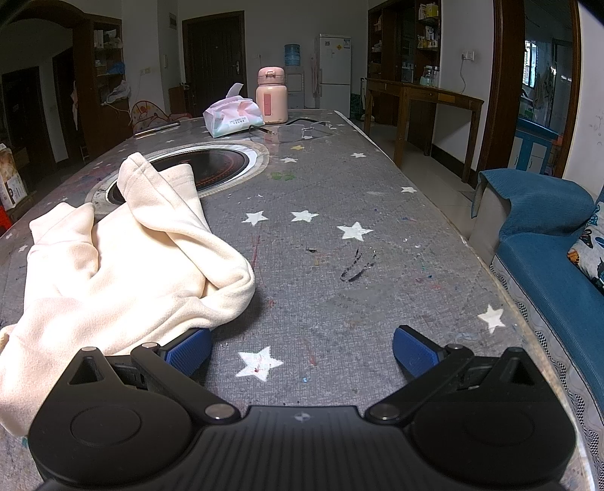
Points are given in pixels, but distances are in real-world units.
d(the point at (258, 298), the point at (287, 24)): 4904 mm
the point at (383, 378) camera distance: 133 mm
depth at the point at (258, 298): 181 mm
